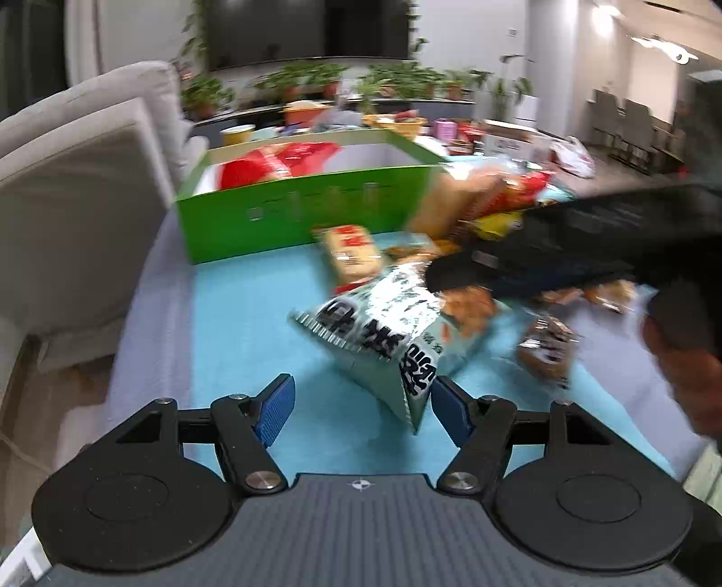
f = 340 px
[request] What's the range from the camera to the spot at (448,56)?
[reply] The spot at (448,56) sits about 2.308 meters away.
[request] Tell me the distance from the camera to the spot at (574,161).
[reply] That's 2.279 meters.
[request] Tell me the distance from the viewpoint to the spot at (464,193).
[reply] Roughly 0.264 meters.
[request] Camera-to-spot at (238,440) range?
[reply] That's 0.075 meters.
